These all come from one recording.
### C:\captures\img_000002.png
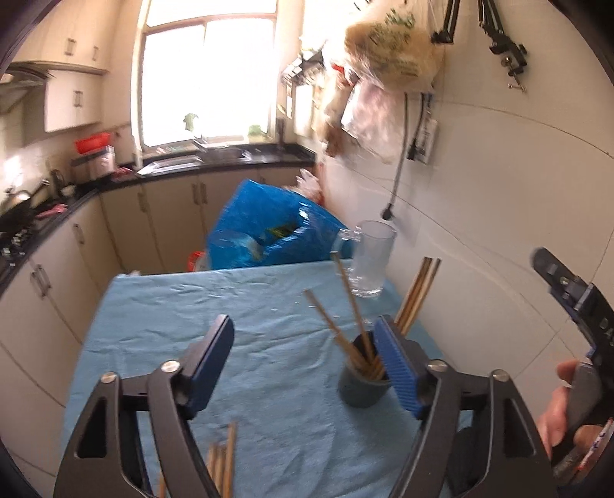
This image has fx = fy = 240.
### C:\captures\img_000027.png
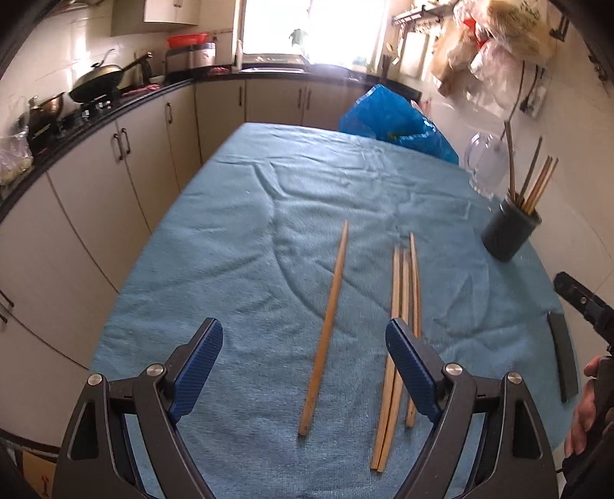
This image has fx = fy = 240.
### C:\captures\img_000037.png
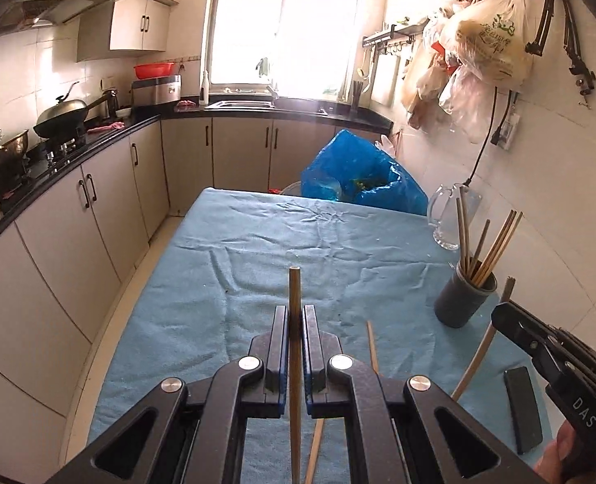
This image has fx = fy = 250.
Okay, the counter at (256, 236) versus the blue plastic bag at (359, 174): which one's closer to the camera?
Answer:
counter
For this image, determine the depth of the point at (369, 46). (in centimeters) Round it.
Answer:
136
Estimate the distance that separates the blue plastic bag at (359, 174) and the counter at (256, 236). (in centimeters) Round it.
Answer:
55
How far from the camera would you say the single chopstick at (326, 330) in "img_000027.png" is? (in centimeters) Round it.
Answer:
20
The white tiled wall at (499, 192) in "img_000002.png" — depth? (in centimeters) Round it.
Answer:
32
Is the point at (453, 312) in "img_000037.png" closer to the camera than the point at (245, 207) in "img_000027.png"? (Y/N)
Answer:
N.
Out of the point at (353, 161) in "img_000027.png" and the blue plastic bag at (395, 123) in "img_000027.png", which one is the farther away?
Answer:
blue plastic bag at (395, 123) in "img_000027.png"
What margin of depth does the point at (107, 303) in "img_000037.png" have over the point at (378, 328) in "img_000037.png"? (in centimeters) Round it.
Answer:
60
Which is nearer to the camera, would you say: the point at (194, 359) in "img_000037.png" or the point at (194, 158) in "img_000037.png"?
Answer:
point at (194, 359) in "img_000037.png"
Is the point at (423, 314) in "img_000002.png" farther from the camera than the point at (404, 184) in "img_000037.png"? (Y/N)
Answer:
N.
